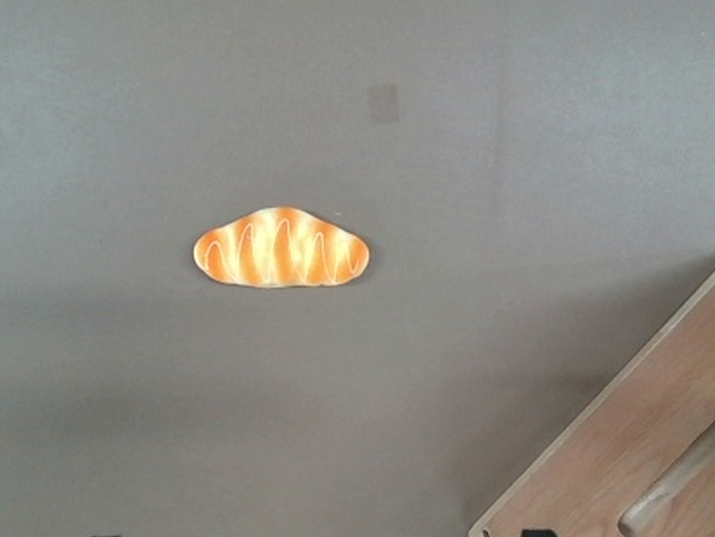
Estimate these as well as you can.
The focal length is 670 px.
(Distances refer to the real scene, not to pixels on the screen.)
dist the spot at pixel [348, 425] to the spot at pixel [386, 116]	25.1cm
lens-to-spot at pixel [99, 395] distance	54.9cm
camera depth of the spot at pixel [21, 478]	55.7cm
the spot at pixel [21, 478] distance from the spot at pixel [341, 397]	27.7cm
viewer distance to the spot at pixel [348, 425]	55.5cm
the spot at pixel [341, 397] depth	55.2cm
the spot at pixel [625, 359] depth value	55.2cm
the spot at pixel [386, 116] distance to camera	52.6cm
